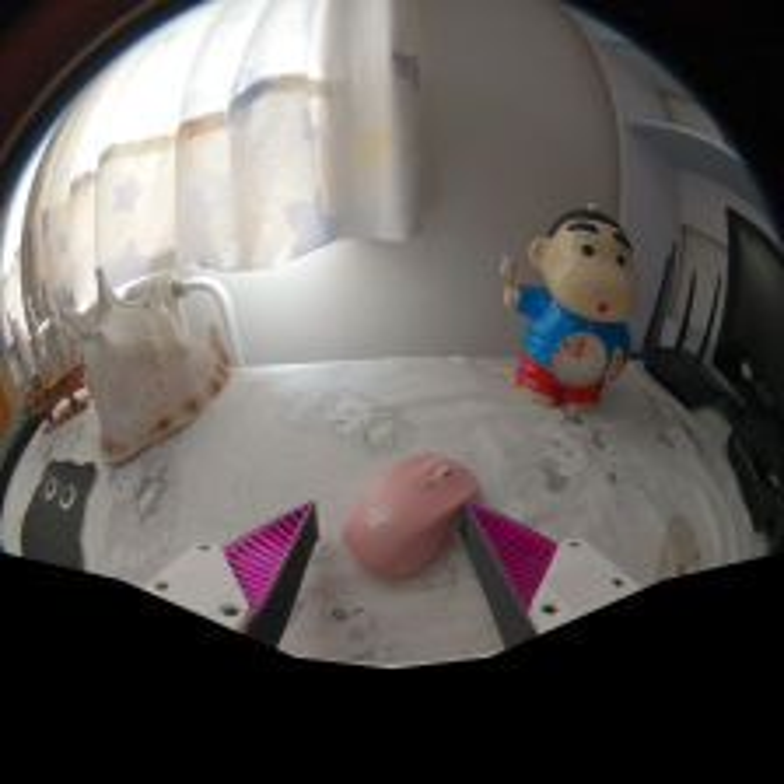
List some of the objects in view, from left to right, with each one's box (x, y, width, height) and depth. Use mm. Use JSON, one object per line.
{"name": "pink computer mouse", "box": [343, 452, 137, 126], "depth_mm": 185}
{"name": "cartoon boy figurine clock", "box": [504, 203, 133, 207], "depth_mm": 273}

